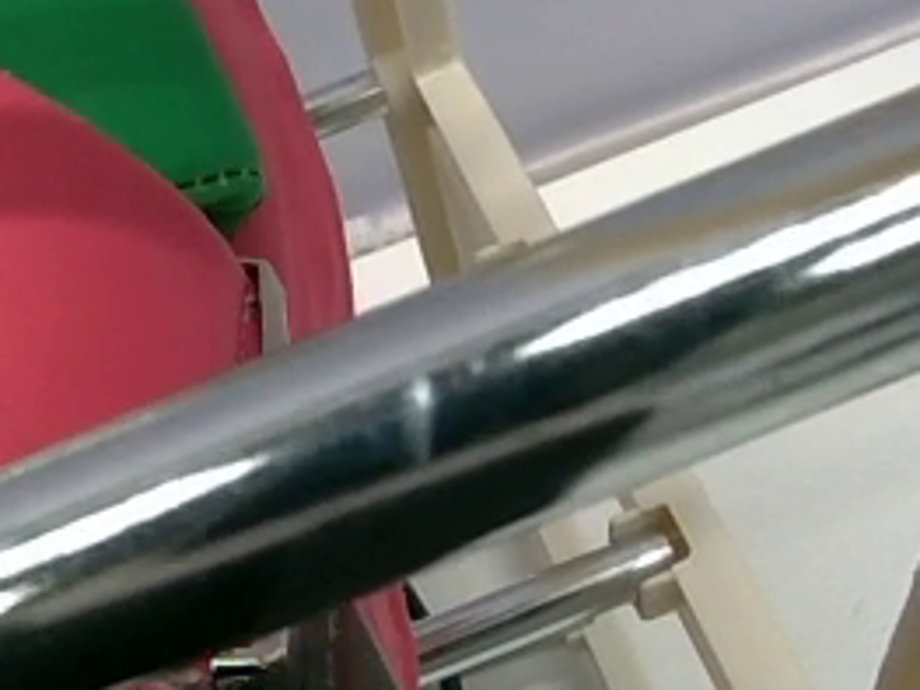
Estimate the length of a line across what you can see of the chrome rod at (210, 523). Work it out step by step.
Real size: about 1.0 cm
Opposite edges: (163, 407), (255, 634)
Apparent size = sqrt((255 - 163)^2 + (634 - 407)^2) = 245 px
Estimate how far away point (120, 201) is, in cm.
11.2
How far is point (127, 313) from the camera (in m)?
0.11
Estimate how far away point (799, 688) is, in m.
0.20
